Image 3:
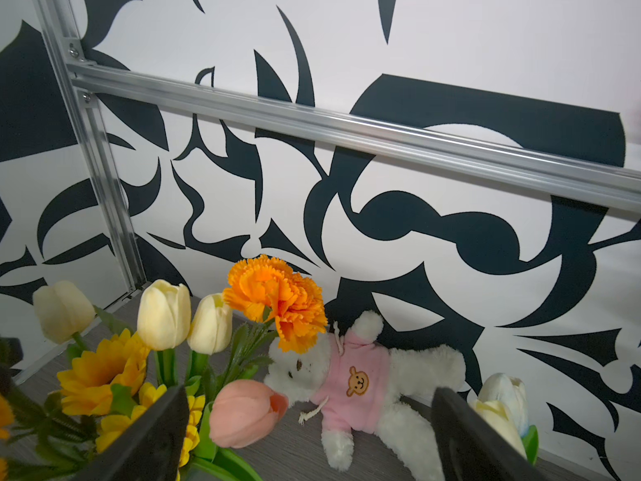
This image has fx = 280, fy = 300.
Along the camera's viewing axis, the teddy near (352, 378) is 421 millimeters out.
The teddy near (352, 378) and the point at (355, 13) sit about 443 millimeters from each other.
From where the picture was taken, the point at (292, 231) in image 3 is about 471 millimeters away.
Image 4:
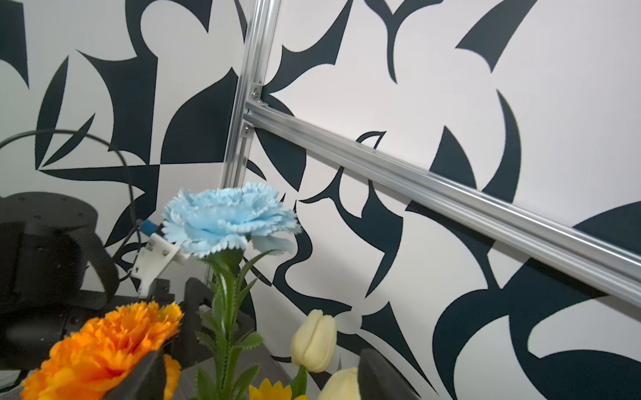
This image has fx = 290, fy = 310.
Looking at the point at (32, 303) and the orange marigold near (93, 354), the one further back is the point at (32, 303).
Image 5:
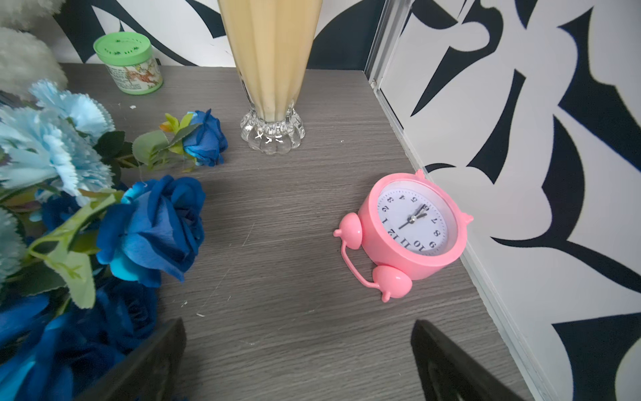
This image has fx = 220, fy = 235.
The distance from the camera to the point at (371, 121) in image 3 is 332 millimeters.
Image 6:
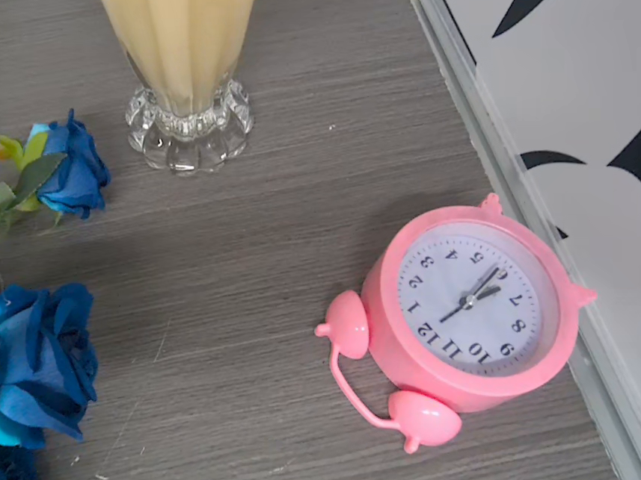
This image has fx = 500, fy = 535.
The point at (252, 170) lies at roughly 357 millimeters from the camera.
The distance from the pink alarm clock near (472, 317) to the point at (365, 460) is 96 millimeters.
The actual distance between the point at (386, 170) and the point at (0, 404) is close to 282 millimeters.
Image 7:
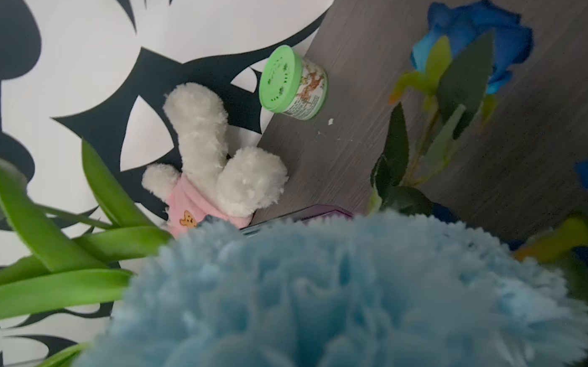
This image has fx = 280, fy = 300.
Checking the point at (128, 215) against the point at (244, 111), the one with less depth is the point at (128, 215).
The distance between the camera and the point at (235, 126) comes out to 431 millimeters.
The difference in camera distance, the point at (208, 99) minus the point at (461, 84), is 191 millimeters.
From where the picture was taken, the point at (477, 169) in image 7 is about 194 millimeters away.
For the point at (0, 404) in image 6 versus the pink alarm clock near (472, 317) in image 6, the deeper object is the pink alarm clock near (472, 317) in image 6.
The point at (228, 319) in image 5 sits 197 millimeters from the camera.
